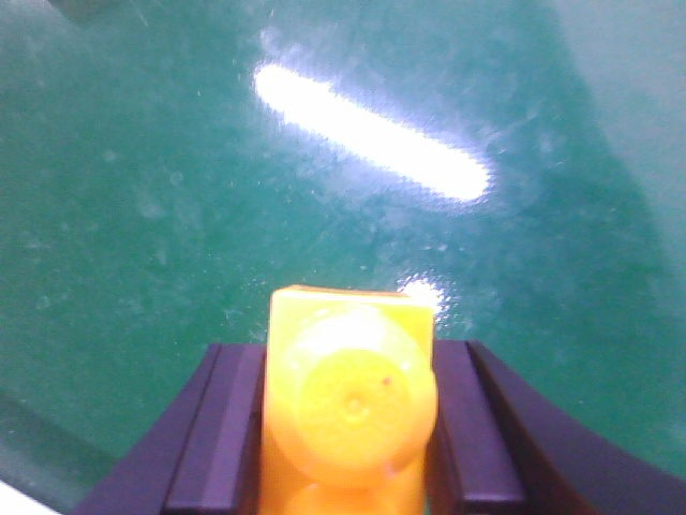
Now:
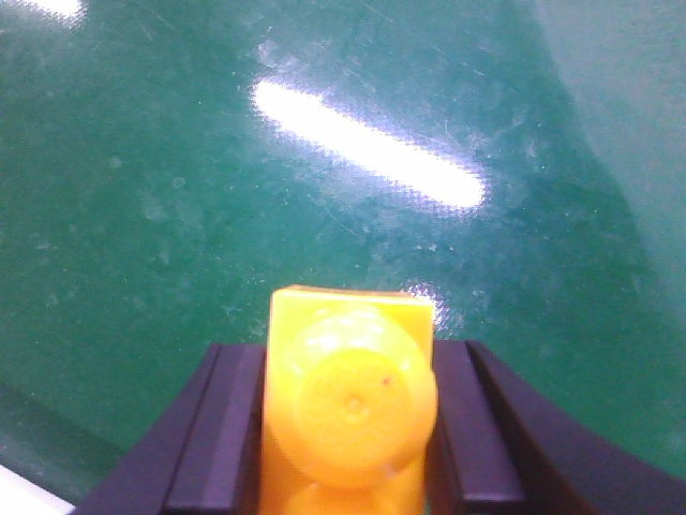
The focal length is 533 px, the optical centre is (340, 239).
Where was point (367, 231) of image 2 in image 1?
[373, 230]
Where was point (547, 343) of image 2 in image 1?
[560, 350]
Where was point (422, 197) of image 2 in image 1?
[432, 195]
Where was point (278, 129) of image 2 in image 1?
[280, 121]
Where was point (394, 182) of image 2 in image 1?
[403, 179]
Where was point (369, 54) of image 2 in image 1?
[377, 41]
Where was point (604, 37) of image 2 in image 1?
[623, 24]
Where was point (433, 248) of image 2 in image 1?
[443, 248]
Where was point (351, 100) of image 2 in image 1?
[357, 90]
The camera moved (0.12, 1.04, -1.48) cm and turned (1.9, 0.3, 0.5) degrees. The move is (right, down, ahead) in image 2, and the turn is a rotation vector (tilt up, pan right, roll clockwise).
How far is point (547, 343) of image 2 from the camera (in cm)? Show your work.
Same point in image 1: (560, 350)
Lens distortion: small
Corrected for the turn = (560, 350) rotated by (-1.9, -0.3, -0.5) degrees = (559, 366)
Parallax in y = 366 - 343 = 23 px
Pixels from centre = 366 - 239 = 127 px
Depth = (focal length * move down - pixels from centre * move ahead) / parallax = (533 * 1.04 - 127 * (-1.48)) / 23 = (554.32 - (-187.96)) / 23 = 742.28 / 23 = 32.3 cm
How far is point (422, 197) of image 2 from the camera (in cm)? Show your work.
Same point in image 1: (432, 195)
Lens distortion: small
Corrected for the turn = (432, 195) rotated by (-1.9, -0.3, -0.5) degrees = (429, 212)
Parallax in y = 212 - 197 = 15 px
Pixels from centre = 212 - 239 = -27 px
Depth = (focal length * move down - pixels from centre * move ahead) / parallax = (533 * 1.04 - (-27) * (-1.48)) / 15 = (554.32 - 39.96) / 15 = 514.36 / 15 = 34.3 cm
